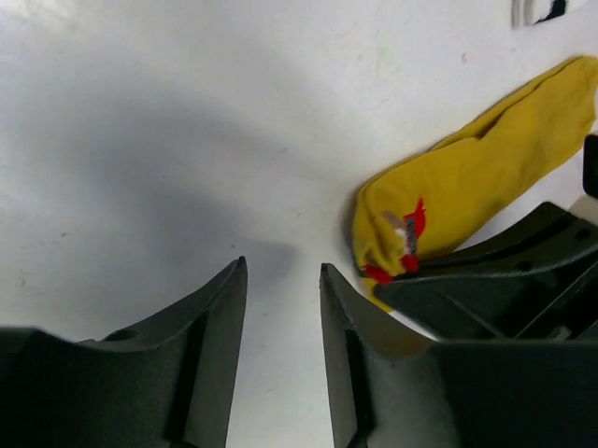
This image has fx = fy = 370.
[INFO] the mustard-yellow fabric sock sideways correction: 4.8 inches right
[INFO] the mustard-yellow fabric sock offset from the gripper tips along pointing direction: 3.7 inches
